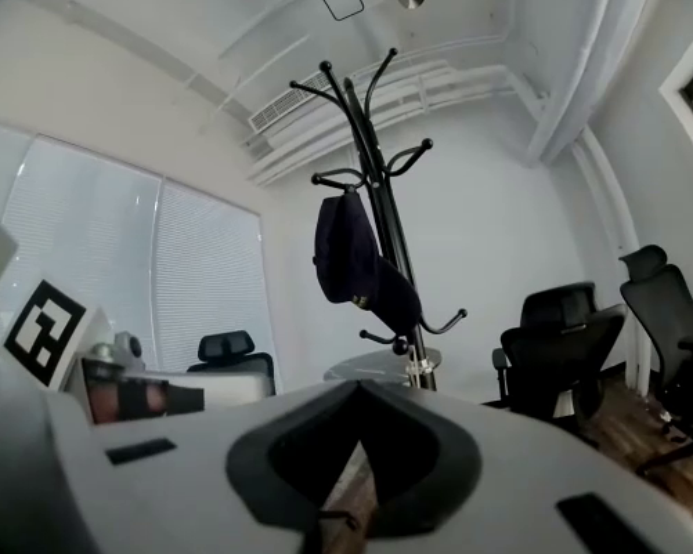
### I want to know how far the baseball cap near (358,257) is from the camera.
The baseball cap near (358,257) sits about 12.7 in away.

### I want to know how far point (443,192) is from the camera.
Point (443,192) sits about 66.2 in away.

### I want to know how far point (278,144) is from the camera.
Point (278,144) sits about 73.8 in away.

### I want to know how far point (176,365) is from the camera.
Point (176,365) sits about 46.9 in away.

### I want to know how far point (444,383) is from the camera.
Point (444,383) sits about 60.1 in away.

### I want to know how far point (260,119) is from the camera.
Point (260,119) sits about 63.9 in away.

